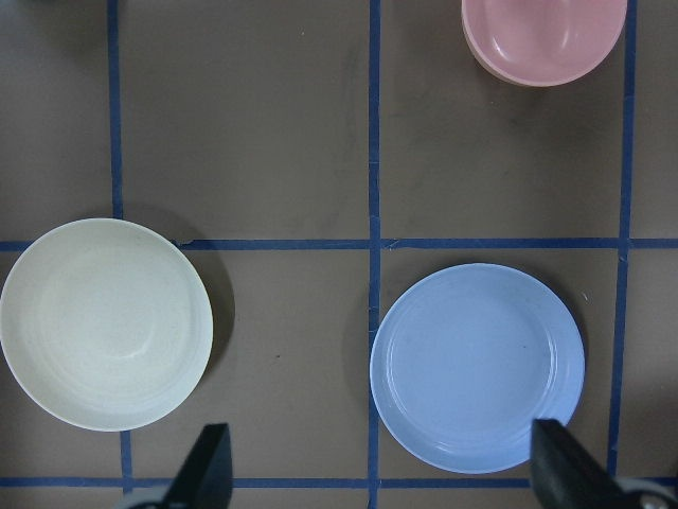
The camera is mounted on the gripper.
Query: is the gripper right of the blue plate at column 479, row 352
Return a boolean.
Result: false
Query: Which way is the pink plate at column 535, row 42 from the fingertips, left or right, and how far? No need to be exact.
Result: right: 167 mm
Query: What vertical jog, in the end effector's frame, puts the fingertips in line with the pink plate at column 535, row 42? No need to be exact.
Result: up: 219 mm
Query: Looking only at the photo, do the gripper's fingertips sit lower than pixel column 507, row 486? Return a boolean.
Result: false
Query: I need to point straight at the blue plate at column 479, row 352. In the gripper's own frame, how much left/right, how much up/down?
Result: right: 122 mm, down: 73 mm
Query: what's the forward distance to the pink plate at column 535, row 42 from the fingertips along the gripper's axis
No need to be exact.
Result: 321 mm
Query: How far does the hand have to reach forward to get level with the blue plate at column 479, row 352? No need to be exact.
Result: 316 mm
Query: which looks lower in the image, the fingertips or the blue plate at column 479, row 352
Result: the fingertips
